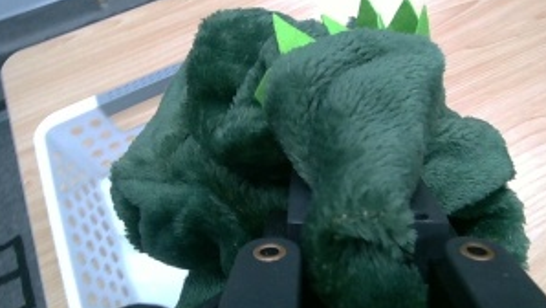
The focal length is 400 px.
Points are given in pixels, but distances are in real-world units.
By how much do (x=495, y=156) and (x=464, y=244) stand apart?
0.112ft

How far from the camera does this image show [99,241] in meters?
0.294

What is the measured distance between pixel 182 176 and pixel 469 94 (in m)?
0.320

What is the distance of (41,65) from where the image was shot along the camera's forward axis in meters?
0.440

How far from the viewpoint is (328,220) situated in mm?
73

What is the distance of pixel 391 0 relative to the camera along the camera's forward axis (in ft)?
1.421

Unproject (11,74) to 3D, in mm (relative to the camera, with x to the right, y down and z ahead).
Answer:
(-268, -82, 438)

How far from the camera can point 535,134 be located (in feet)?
1.081

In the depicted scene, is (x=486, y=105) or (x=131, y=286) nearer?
(x=131, y=286)

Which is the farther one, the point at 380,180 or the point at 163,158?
the point at 163,158

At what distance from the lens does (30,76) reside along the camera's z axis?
0.433 m

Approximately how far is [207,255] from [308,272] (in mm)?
65

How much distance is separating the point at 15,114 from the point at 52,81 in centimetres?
4.7

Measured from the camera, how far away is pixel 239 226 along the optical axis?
0.365ft

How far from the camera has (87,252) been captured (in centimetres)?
26.9

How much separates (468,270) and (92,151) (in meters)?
0.319

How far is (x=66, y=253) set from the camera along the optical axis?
245mm

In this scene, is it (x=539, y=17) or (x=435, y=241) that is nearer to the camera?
(x=435, y=241)

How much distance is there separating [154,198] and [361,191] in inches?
3.20

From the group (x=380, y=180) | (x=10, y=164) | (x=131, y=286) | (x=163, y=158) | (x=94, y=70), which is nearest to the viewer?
(x=380, y=180)

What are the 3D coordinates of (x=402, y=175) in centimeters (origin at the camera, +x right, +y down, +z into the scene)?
(2.4, 0.4, 7.1)

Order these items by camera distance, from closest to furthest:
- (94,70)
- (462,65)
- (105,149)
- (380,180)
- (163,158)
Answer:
(380,180)
(163,158)
(105,149)
(462,65)
(94,70)

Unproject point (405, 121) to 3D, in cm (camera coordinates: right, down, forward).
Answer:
(2.6, -0.6, 7.7)
